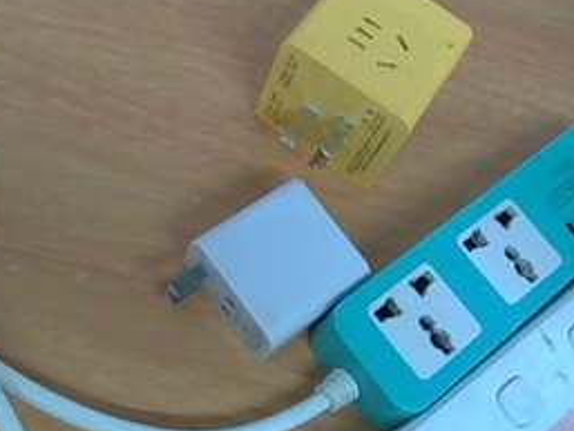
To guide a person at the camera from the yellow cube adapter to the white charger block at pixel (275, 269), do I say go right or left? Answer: Left.
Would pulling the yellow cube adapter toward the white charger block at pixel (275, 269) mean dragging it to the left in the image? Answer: Yes.
